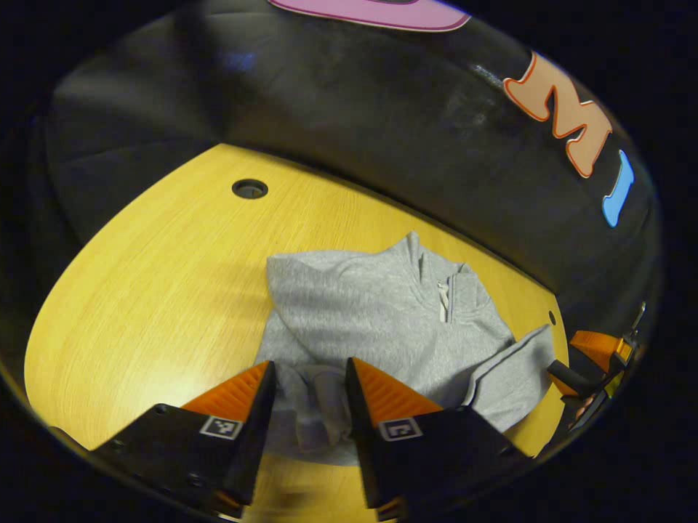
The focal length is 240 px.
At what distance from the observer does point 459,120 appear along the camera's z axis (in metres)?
0.225

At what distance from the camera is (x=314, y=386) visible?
140mm

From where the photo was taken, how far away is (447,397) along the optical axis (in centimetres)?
18.6

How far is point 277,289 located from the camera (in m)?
0.189

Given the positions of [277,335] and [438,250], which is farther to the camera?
[438,250]

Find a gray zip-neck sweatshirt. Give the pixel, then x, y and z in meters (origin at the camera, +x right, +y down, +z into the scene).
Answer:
(374, 312), at (0.023, 0.050, 0.197)

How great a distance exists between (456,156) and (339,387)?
341 mm

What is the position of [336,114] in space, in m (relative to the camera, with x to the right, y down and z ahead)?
(-0.008, -0.226, 0.256)

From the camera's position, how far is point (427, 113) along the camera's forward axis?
225 millimetres

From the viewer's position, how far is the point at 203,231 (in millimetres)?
225

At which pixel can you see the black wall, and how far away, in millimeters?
[359, 109], 241 millimeters

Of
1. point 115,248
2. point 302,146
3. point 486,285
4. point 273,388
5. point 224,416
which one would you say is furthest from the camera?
point 486,285

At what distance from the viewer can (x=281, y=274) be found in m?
0.195

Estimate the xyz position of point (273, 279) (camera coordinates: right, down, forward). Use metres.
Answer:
(-0.066, 0.018, 0.195)

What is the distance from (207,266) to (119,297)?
105 mm

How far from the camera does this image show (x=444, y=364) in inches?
8.33

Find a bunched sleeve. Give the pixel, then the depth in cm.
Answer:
(315,407), 13.1 cm

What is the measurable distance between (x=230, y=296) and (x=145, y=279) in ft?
0.312

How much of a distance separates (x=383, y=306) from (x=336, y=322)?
0.050 meters

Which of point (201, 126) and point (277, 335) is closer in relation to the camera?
point (277, 335)
